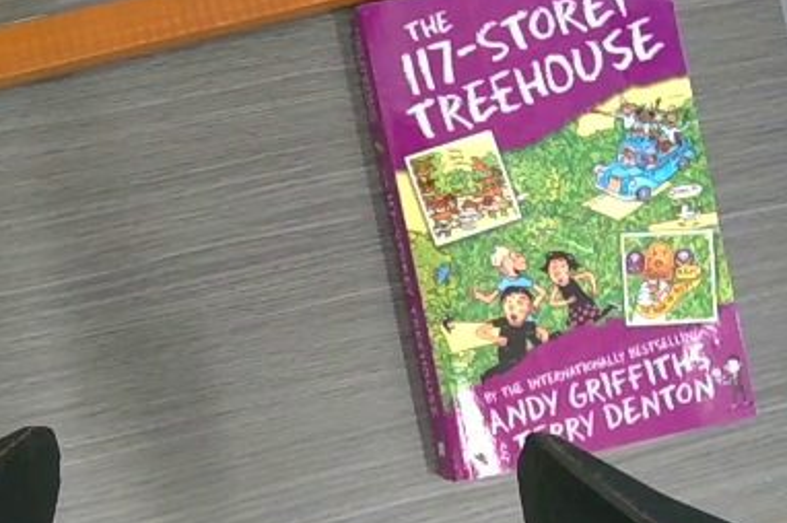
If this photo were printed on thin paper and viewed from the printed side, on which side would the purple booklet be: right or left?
right
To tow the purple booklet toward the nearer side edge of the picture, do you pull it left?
no
